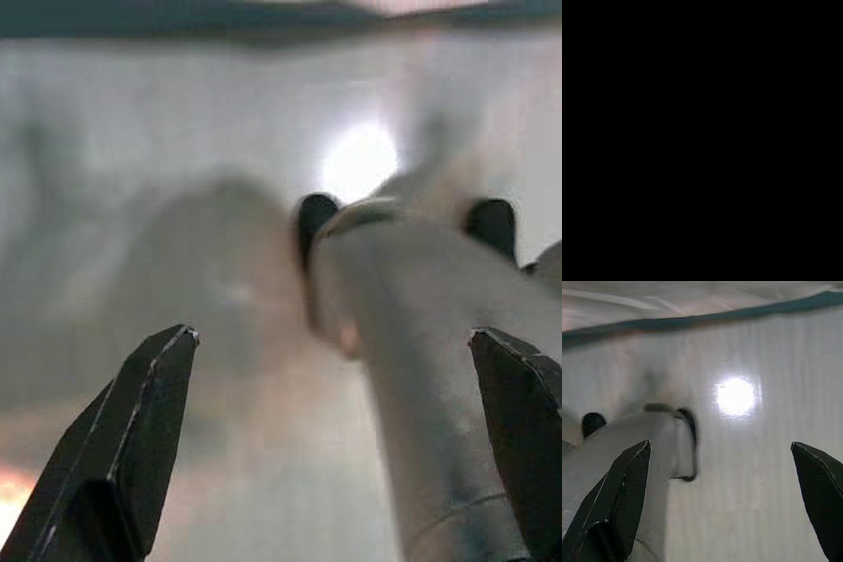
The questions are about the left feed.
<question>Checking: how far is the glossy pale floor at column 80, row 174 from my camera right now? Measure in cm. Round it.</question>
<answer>about 59cm</answer>
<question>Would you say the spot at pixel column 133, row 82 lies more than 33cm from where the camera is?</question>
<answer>yep</answer>
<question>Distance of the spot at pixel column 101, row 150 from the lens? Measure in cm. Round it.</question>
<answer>about 59cm</answer>
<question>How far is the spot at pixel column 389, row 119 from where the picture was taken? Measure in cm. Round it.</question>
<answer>about 61cm</answer>
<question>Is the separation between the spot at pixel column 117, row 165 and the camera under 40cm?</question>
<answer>nope</answer>
